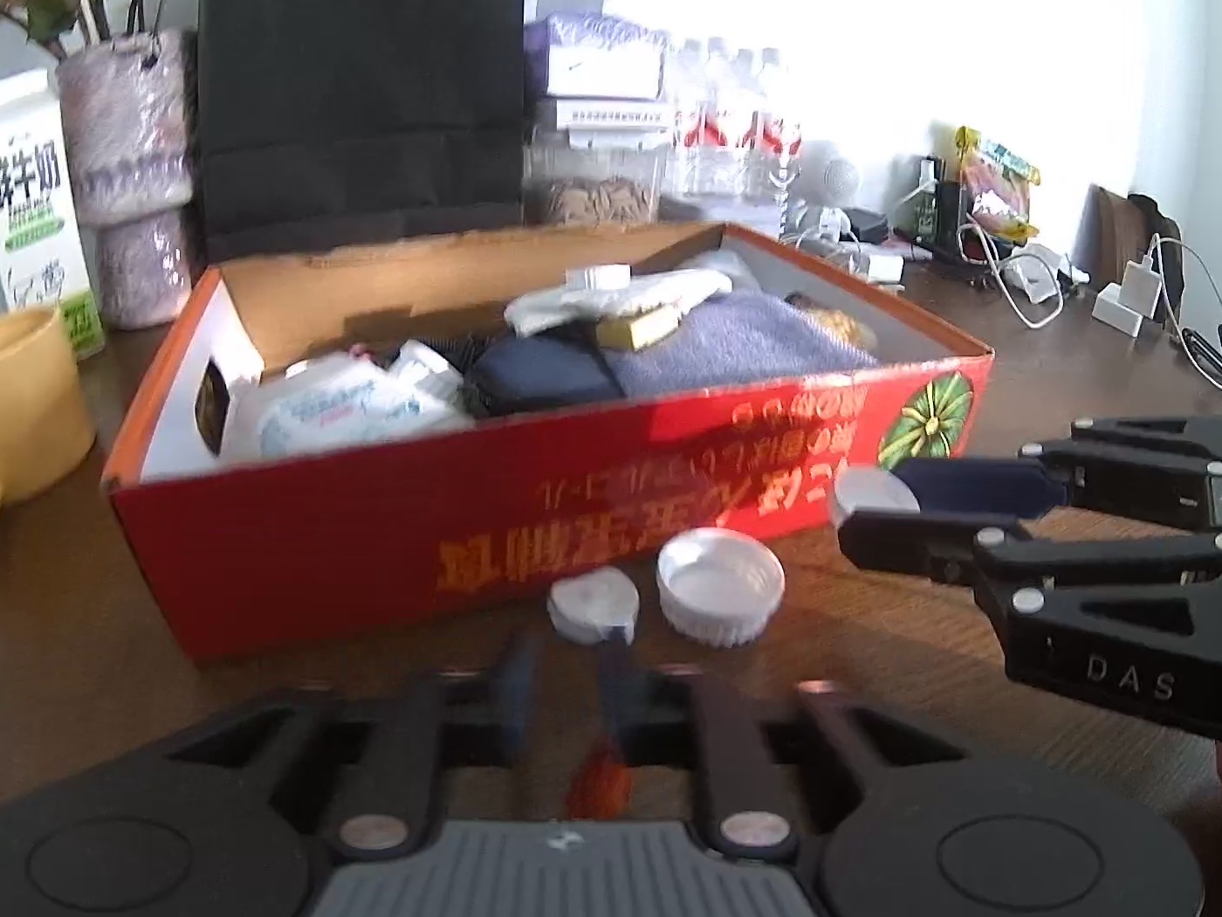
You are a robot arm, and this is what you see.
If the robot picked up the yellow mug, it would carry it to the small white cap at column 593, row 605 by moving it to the right in the frame.
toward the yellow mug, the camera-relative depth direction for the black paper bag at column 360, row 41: closer
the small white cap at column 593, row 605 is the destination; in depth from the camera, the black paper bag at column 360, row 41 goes closer
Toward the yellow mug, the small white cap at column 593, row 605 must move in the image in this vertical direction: up.
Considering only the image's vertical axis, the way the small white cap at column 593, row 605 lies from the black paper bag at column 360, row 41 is down.
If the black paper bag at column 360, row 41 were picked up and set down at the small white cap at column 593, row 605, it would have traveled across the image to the right.
